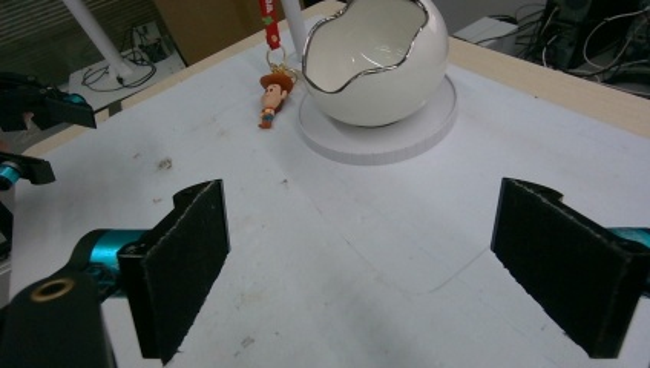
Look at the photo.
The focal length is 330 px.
From where the picture was taken, pixel (367, 59) is about 349 mm away.
Comparing pixel (604, 17) with pixel (60, 152), the nearer to the camera is pixel (60, 152).
Checking pixel (520, 85) against pixel (40, 23), the one with less depth is pixel (520, 85).
The estimated distance from pixel (23, 59) to pixel (520, 85) is 2850 mm.
Relative to the camera, pixel (221, 318) sits at a depth of 240 mm.
The picture puts pixel (23, 59) at a depth of 2118 mm.
